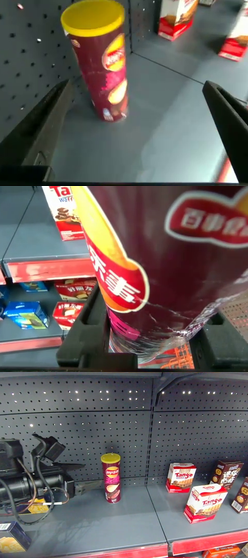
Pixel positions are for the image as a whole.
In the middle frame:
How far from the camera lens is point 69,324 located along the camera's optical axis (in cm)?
62.6

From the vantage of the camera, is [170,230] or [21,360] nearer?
[170,230]

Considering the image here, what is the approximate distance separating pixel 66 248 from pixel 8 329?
50.5cm

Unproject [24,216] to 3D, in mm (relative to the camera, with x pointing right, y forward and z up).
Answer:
(-247, 435, 154)

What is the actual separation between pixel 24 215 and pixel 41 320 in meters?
0.360

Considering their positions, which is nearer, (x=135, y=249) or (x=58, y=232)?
(x=135, y=249)

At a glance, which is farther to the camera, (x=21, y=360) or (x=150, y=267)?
(x=21, y=360)

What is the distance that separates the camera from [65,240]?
1.258 feet

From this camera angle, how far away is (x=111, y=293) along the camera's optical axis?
64mm

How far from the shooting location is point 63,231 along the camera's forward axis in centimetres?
36.4

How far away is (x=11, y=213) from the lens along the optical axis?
0.441 metres

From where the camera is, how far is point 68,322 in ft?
2.014

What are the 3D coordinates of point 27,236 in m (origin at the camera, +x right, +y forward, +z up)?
(-0.214, 0.391, 0.094)

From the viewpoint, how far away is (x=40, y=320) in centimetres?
62.2

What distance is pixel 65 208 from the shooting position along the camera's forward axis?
325 millimetres

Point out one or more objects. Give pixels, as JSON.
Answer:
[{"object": "held can", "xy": [192, 252]}]

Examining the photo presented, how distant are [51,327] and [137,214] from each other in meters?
0.716

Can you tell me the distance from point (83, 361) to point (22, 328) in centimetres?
72.0
